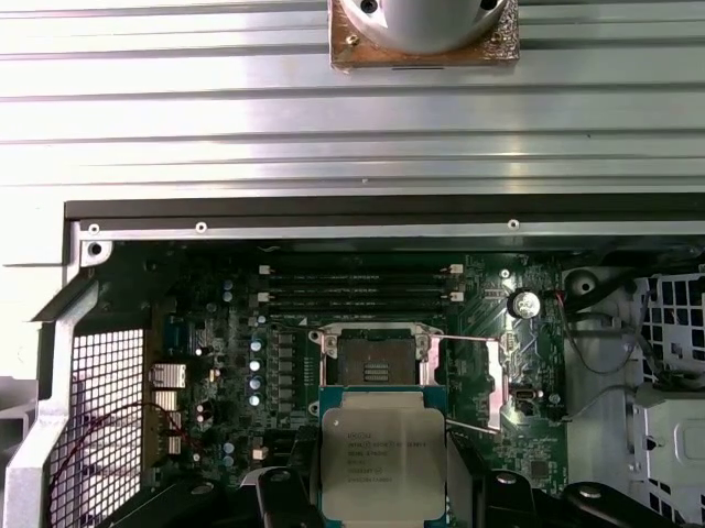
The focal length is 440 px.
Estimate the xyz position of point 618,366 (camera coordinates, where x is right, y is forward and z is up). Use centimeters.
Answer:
(20.7, 33.5, -7.5)

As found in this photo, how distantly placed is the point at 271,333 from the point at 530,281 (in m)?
0.204

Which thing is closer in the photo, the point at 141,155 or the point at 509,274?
the point at 509,274

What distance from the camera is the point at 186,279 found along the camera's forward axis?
34.6cm

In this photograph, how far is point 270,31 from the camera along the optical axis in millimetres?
380

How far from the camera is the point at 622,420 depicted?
339 millimetres

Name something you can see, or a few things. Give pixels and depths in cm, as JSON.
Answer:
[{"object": "cpu", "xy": [382, 451], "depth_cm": 15.1}]

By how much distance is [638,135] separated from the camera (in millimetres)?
362

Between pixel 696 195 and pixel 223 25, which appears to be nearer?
pixel 696 195

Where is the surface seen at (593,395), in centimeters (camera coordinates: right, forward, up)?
(19.1, 34.1, -9.9)

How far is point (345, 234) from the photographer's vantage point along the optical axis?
7.58 inches

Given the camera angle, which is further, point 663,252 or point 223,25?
point 223,25

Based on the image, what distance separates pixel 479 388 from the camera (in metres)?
0.331

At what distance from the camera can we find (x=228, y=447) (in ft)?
1.070

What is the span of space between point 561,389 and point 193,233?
0.286 m

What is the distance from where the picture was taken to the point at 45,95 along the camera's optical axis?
1.281 ft

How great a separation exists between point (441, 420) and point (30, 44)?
18.90 inches

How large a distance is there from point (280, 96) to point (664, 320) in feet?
1.143
